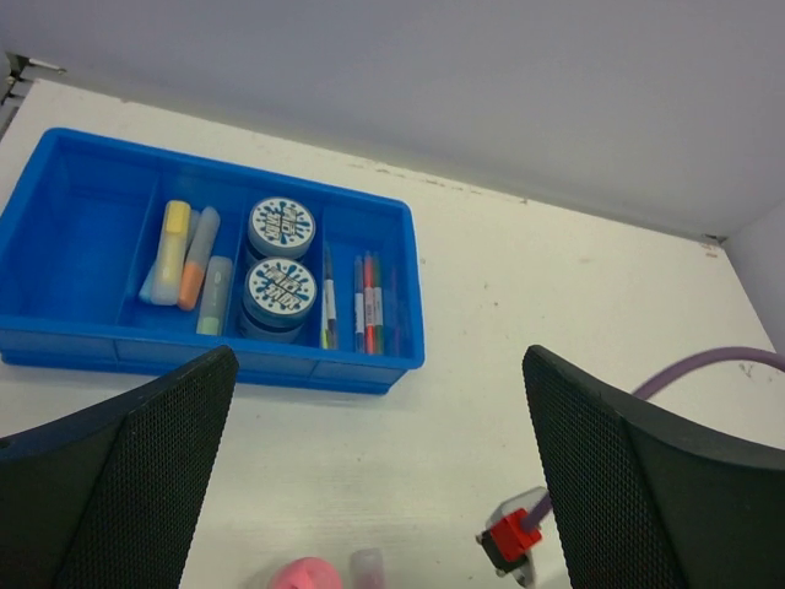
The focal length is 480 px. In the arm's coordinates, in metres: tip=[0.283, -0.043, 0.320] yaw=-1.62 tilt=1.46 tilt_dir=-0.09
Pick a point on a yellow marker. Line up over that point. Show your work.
Yellow marker: at (169, 258)
Spot straight below the gripper: (256, 537)
Offset right in the picture ≈ -0.121 m
Offset up in the picture ≈ 0.222 m
Picture right, in the arm's axes = (cos(yaw), sin(yaw)) = (cos(-1.62), sin(-1.62)) = (-0.049, -0.999)
Picture up, in the arm's axes = (-sin(yaw), cos(yaw)) = (0.999, -0.049)
Move = offset right × picture right + offset up × picture up = -0.121 × (-0.049, -0.999) + 0.222 × (0.999, -0.049) = (0.228, 0.110) m
Goal = tip + move = (0.283, -0.043) + (0.228, 0.110) = (0.511, 0.067) m
Length of the move = √(0.228² + 0.110²) = 0.253 m
Lined up already (within 0.02 m)? 0.253 ≥ 0.02, so no
